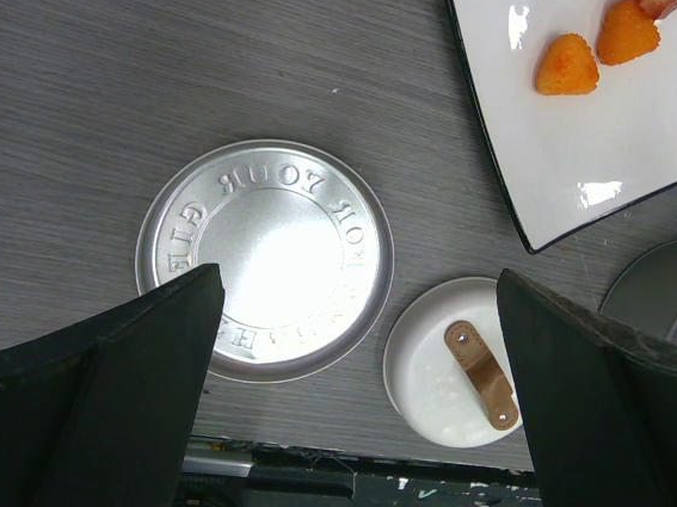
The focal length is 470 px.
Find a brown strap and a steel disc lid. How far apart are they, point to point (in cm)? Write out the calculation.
Brown strap: at (469, 351), depth: about 27.2 cm
Steel disc lid: at (291, 226), depth: about 26.5 cm
Offset in the image plane: about 12.6 cm
Depth offset = 27.2 - 26.5 = 0.7 cm
Straight-line distance = sqrt(offset in the image plane^2 + depth offset^2) = sqrt(12.6^2 + 0.7^2) = 12.6 cm
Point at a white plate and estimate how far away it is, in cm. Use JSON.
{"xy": [578, 158], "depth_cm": 28.0}
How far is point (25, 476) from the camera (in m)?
0.066
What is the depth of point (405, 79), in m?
0.262
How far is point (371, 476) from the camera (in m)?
0.308
